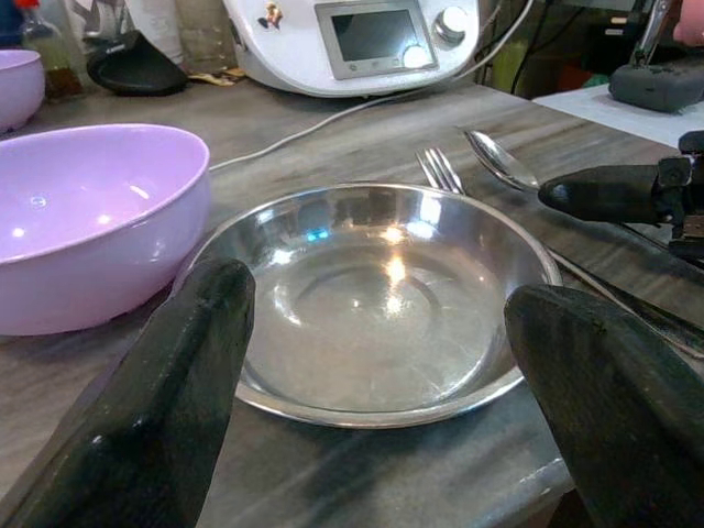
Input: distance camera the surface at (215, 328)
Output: 7.2 centimetres
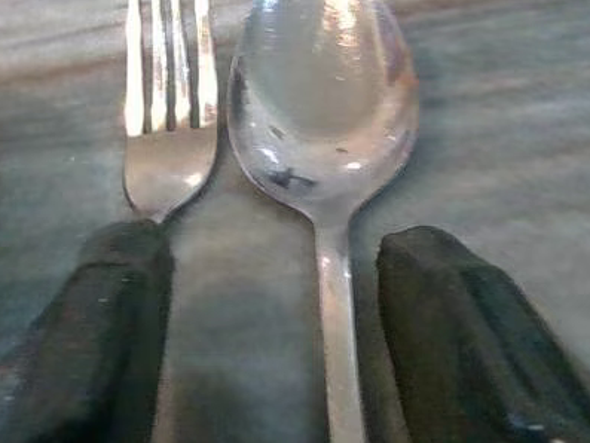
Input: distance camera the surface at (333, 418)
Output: 9.2 centimetres
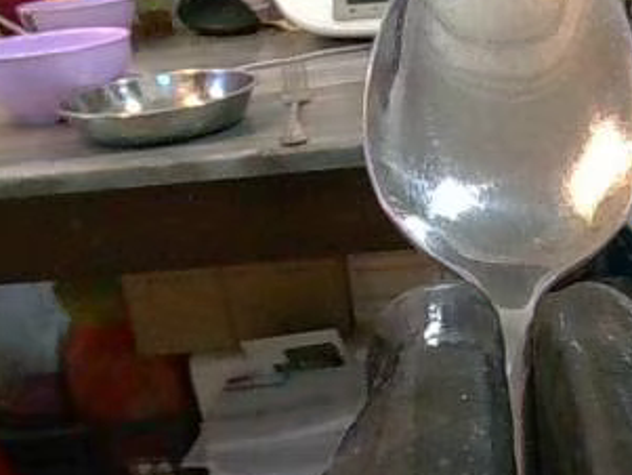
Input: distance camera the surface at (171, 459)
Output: 122.4 centimetres
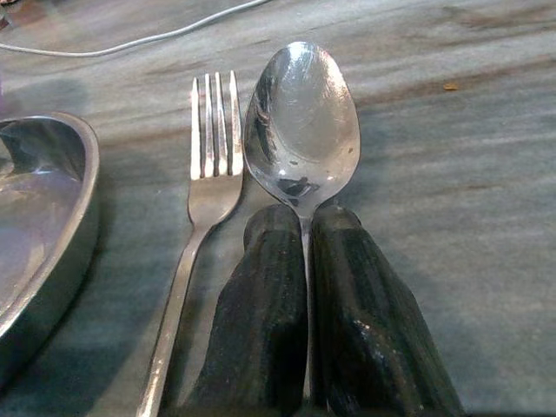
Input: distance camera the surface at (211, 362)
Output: 5.6 centimetres
